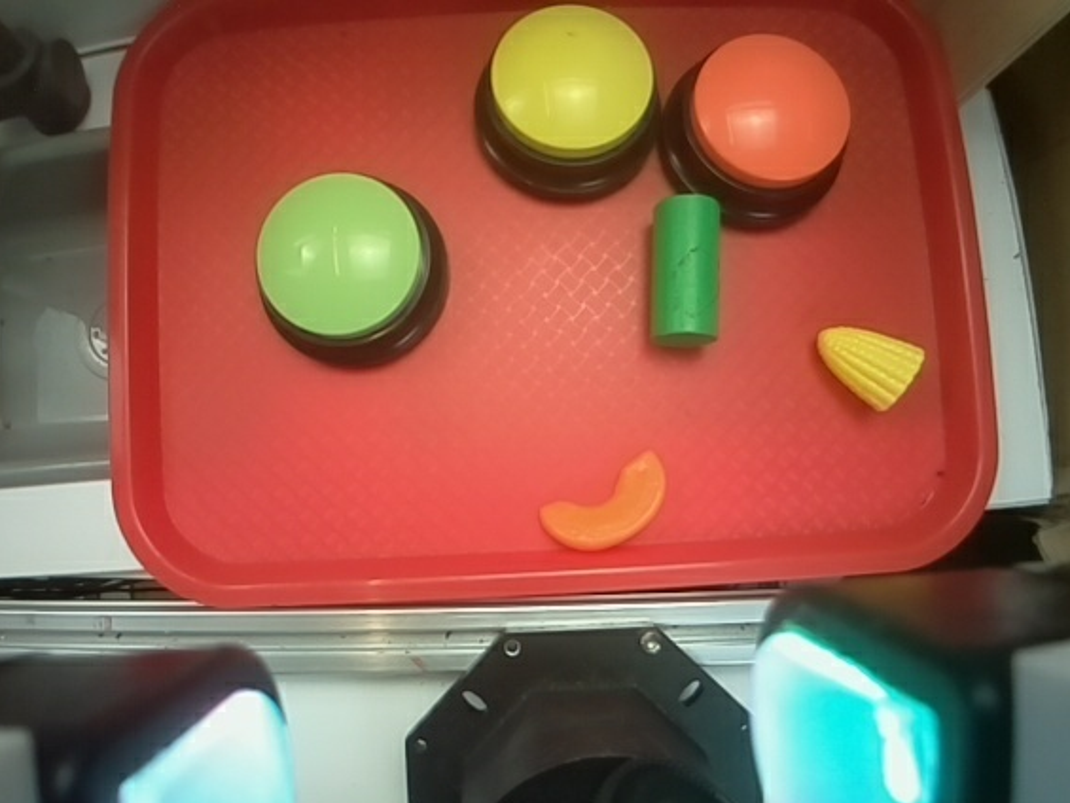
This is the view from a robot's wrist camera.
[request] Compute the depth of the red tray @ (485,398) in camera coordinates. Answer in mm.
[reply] The red tray @ (485,398) sits about 291 mm away.
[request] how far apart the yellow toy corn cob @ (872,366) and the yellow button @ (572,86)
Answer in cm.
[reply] About 17.9 cm, straight-line.
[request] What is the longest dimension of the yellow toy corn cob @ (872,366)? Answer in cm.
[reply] 4.5 cm or so.
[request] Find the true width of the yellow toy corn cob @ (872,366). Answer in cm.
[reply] Around 2.8 cm across.
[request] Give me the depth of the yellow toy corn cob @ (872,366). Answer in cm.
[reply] It's roughly 27.2 cm from the lens.
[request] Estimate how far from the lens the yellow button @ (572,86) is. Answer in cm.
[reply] It's 26.3 cm away.
